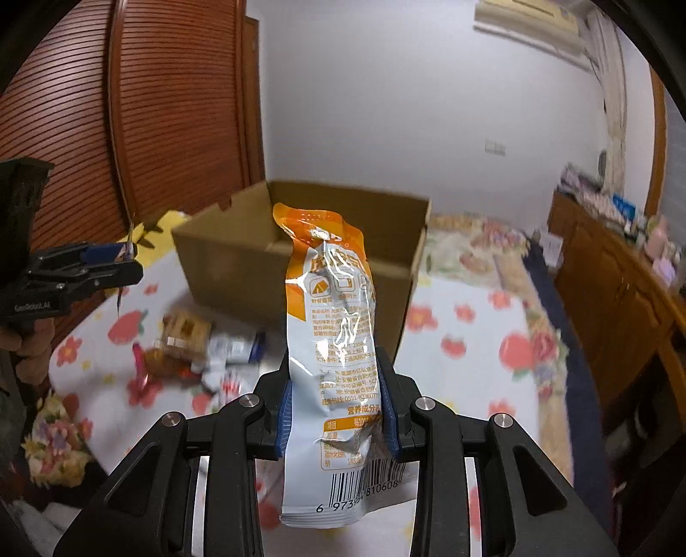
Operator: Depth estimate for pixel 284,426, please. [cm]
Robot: 7.1cm.
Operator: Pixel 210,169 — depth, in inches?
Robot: 39.7in.
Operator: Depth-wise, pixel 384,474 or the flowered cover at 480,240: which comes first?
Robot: Pixel 384,474.
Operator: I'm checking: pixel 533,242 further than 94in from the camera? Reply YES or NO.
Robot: NO.
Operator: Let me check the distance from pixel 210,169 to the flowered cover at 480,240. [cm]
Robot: 129.4cm.
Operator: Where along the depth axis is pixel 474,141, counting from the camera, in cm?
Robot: 156.4cm.
